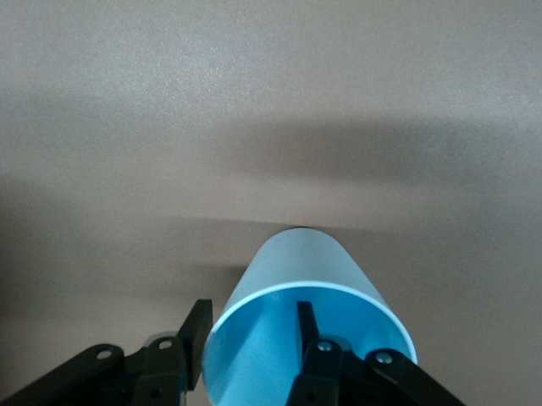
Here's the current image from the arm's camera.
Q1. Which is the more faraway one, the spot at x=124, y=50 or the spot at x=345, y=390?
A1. The spot at x=124, y=50.

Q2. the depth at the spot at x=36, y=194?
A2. 18.9 centimeters.

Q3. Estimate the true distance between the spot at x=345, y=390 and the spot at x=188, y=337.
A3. 6.0 centimeters.

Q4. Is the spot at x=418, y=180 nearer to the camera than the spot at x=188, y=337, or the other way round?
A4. The spot at x=188, y=337.

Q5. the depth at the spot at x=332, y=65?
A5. 16.5 centimeters.

